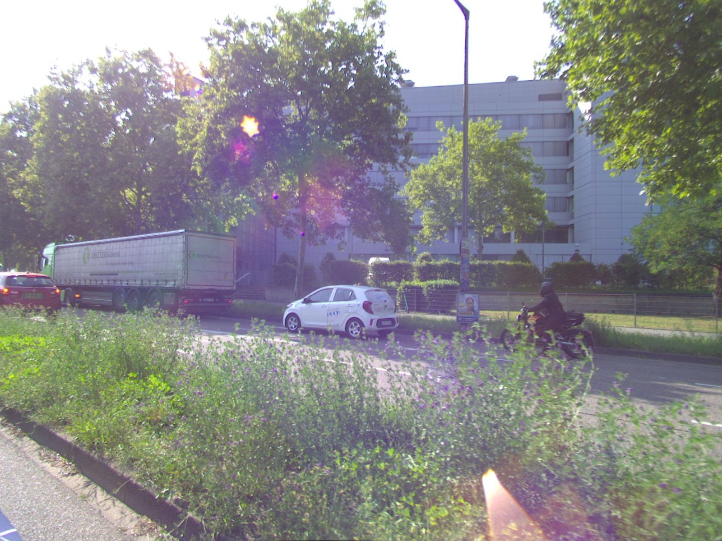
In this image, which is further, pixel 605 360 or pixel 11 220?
pixel 11 220

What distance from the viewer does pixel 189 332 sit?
1297 centimetres

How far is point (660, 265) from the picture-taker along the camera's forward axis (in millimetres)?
24537

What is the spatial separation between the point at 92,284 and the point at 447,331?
59.3ft

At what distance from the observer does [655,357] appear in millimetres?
10505

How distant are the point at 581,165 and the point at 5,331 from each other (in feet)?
203

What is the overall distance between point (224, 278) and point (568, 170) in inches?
2221

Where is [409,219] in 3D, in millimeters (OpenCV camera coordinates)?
(1874, -1957, 17994)

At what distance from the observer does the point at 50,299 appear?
12.9m

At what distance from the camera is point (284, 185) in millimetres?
23460

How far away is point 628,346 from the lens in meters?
11.0

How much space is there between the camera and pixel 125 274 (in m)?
19.6

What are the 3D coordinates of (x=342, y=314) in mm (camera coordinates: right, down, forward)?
(-517, 1189, 12523)

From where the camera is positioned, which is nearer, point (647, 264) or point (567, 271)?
point (647, 264)

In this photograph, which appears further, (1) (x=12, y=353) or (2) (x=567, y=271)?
(2) (x=567, y=271)

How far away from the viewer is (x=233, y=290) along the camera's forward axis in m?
19.0

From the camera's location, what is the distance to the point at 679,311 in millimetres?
29232

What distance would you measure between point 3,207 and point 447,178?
3514 cm

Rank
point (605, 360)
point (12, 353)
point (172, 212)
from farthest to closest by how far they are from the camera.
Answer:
1. point (172, 212)
2. point (605, 360)
3. point (12, 353)

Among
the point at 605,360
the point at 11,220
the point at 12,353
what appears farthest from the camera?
the point at 11,220

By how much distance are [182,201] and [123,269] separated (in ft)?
26.0

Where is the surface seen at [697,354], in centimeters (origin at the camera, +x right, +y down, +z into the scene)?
(716, 175, 1018)

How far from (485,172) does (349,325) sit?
26.2 m
